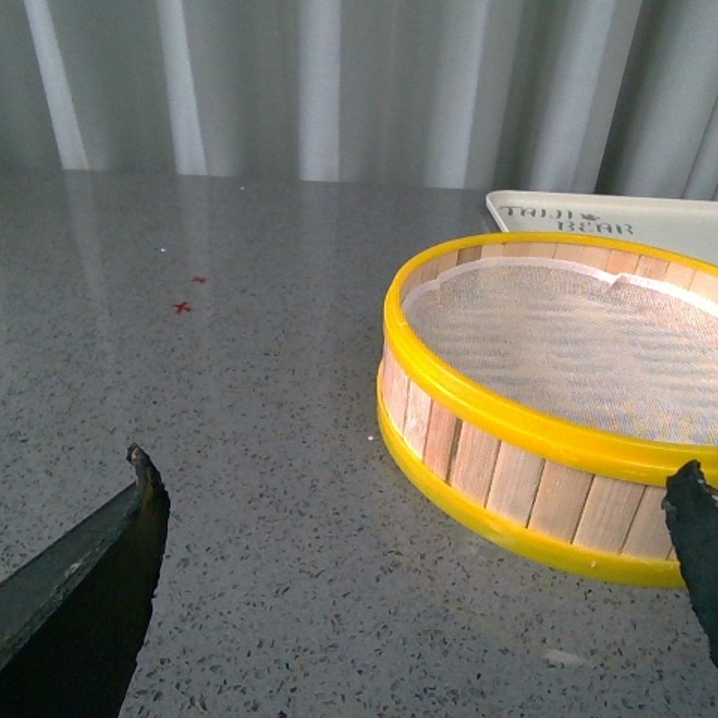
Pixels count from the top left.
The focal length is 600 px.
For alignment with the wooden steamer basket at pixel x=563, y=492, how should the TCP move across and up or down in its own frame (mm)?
right: 67 millimeters; down: 80 millimeters
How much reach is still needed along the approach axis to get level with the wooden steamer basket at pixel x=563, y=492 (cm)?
9.0 centimeters
